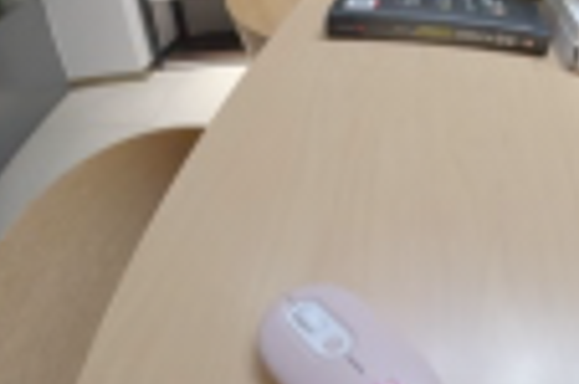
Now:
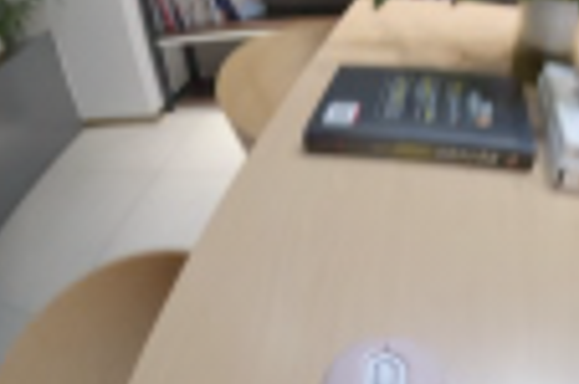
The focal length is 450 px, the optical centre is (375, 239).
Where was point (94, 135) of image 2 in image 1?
[82, 95]
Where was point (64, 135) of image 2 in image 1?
[51, 97]
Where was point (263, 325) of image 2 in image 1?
[298, 167]
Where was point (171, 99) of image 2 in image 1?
[160, 55]
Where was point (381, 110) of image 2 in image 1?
[400, 1]
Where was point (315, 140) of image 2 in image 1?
[336, 23]
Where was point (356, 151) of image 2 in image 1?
[377, 34]
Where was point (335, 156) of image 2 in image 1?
[357, 39]
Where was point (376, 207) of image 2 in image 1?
[402, 75]
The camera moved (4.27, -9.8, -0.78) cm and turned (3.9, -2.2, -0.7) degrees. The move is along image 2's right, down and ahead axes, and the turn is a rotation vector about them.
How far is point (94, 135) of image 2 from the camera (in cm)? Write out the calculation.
Match in image 1: (82, 95)
Lens distortion: too large to triangulate
Depth by eye ≈ 213.6 cm
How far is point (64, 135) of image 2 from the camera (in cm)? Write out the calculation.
Match in image 1: (51, 97)
Lens distortion: too large to triangulate
Depth by eye ≈ 203.5 cm
